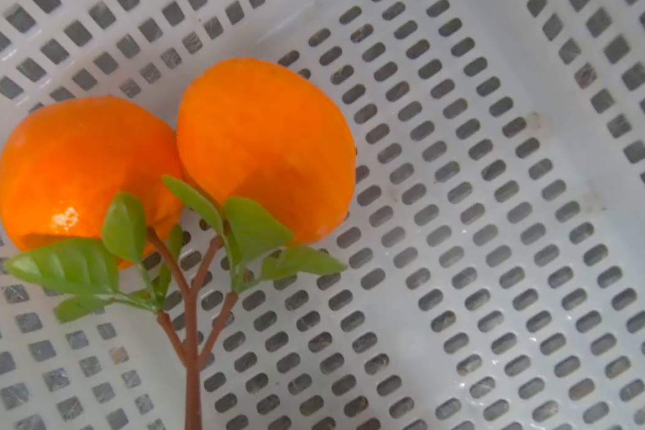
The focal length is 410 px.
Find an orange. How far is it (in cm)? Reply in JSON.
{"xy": [266, 144], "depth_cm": 13.0}
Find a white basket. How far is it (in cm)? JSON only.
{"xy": [616, 337], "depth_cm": 16.2}
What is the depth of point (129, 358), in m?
0.163
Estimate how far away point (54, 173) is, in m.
0.122
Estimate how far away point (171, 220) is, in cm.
14.5
